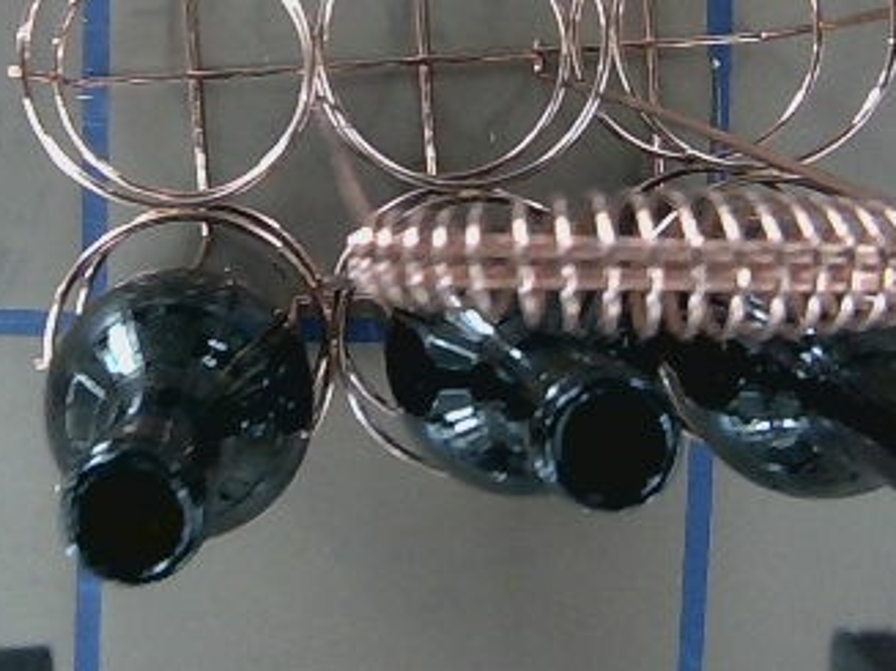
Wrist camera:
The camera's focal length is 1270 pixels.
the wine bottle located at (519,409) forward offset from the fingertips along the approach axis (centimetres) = 12
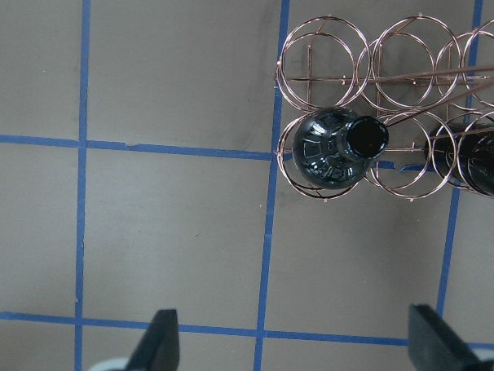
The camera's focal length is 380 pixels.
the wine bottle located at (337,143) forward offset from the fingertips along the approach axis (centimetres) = 10
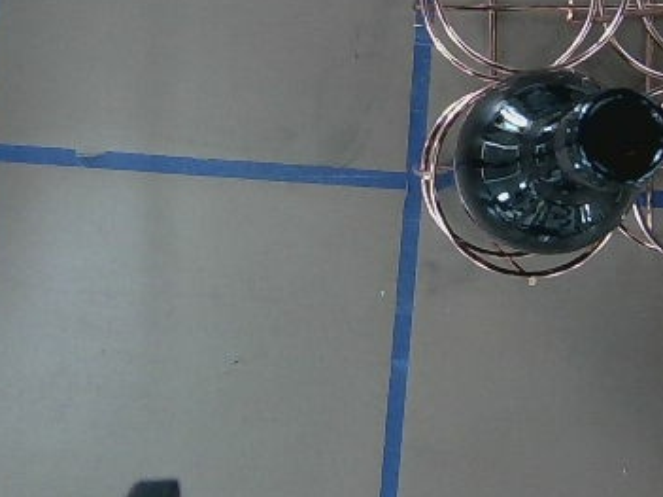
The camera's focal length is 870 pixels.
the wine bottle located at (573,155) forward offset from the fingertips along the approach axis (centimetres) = 8
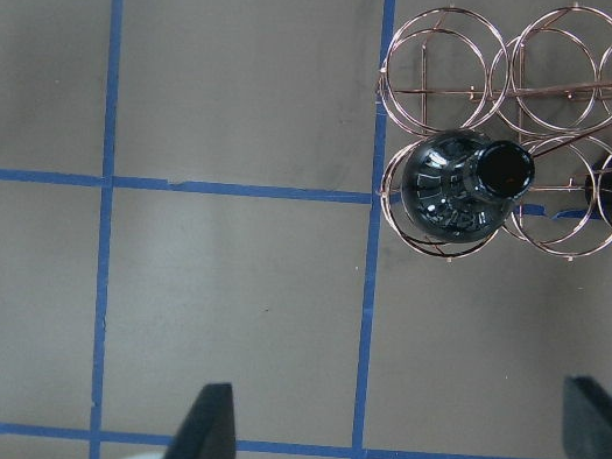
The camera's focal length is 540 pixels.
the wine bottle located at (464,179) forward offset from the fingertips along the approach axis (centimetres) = 11
